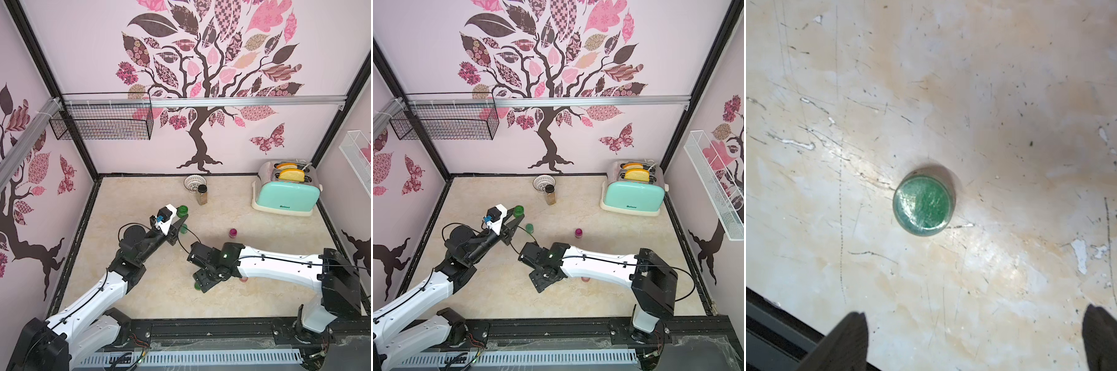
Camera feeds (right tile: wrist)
Question: I'm curious how wide the green lid at (925,198) is. Report lengths in meters. Answer in JSON.
Answer: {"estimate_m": 0.032}

